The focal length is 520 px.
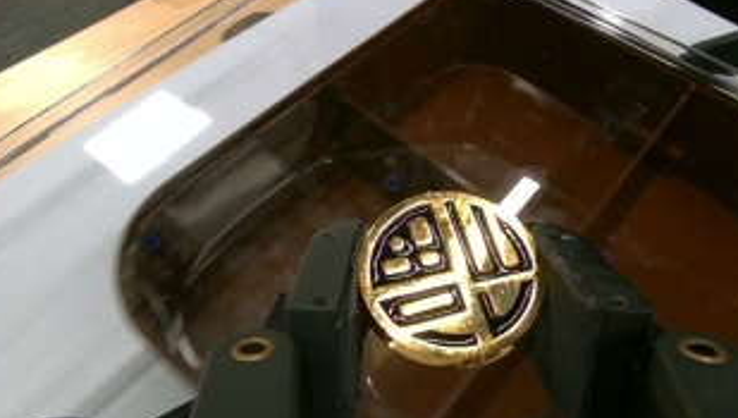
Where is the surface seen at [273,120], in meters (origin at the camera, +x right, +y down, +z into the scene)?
(-0.039, -0.036, 0.221)

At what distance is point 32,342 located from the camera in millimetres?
226

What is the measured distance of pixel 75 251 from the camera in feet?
0.820

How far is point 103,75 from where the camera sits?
32.6 centimetres

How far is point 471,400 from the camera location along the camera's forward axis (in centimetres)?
21.3

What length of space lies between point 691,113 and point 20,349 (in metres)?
0.327

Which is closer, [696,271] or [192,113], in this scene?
[696,271]

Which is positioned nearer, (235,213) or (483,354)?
(483,354)

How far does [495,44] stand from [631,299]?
0.854ft

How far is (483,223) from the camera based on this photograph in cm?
9.0

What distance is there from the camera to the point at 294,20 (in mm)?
353

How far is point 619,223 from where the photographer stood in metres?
0.262

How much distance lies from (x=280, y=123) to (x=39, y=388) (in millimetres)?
148

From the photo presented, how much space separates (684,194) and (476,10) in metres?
0.152

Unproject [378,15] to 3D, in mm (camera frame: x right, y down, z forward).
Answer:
(7, -129, 355)

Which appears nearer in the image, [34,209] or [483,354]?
[483,354]

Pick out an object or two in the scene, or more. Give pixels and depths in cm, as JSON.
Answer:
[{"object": "round gold knob", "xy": [447, 275], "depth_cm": 8.5}]

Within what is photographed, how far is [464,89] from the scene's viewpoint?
1.007ft
